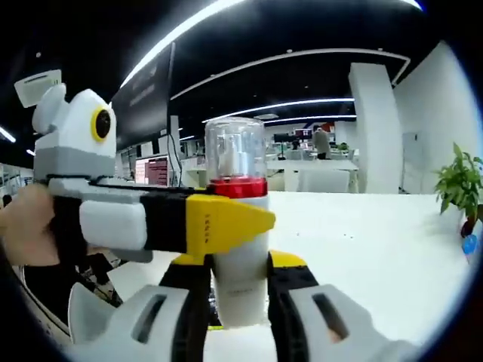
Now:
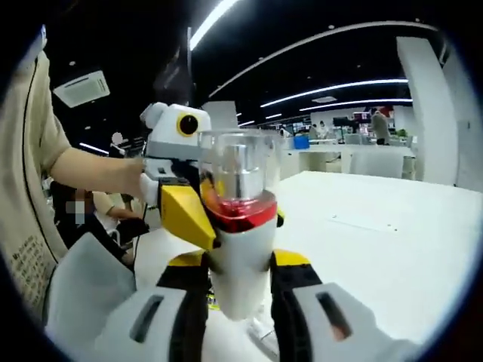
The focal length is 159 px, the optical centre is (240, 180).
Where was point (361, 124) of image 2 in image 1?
[302, 139]
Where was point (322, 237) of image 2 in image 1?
[294, 251]
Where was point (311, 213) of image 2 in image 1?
[277, 232]
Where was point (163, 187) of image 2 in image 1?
moved
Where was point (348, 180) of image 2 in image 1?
[301, 197]
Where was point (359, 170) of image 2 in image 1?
[307, 186]
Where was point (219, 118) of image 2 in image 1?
hidden
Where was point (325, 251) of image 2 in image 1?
hidden
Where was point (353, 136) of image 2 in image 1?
[294, 152]
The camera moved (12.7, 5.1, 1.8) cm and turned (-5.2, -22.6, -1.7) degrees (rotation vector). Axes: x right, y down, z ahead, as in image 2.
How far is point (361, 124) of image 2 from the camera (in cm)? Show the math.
Match in image 1: (302, 139)
Lens distortion: too large to triangulate
Estimated depth ≈ 339.2 cm
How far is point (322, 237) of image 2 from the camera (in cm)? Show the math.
Match in image 1: (294, 251)
Lens distortion: too large to triangulate
Estimated depth ≈ 37.3 cm
